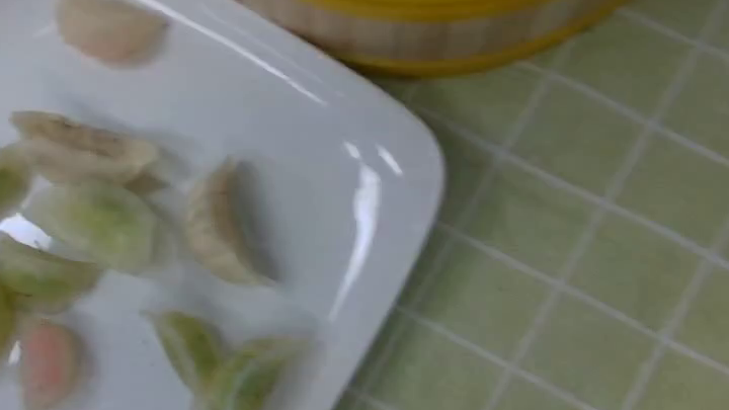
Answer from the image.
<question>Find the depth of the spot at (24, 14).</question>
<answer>15.7 inches</answer>
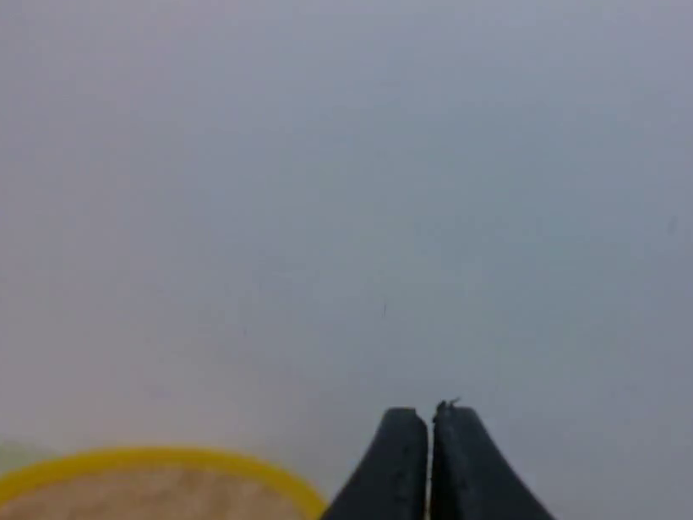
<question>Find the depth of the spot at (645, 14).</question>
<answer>22.4 inches</answer>
